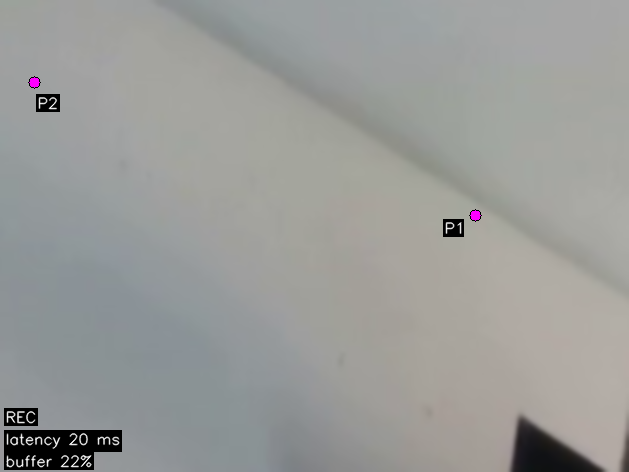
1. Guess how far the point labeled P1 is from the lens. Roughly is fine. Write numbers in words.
Seven hundred fifty-eight millimetres.
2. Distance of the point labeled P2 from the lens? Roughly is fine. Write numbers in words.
Five hundred seventy-eight millimetres.
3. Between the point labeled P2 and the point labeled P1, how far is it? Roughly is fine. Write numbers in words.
Two hundred seventy-two millimetres.
